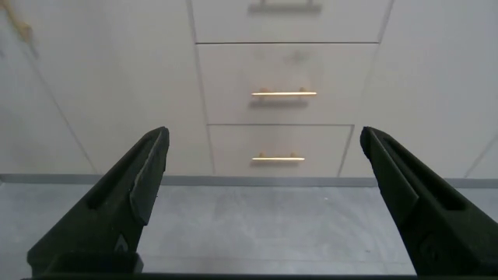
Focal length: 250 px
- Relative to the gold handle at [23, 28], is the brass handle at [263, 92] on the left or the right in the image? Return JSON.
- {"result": "right"}
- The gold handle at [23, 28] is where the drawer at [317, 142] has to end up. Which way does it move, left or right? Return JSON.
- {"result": "left"}
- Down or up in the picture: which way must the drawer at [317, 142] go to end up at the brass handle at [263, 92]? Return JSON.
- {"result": "up"}
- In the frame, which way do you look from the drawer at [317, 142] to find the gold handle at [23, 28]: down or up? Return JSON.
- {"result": "up"}
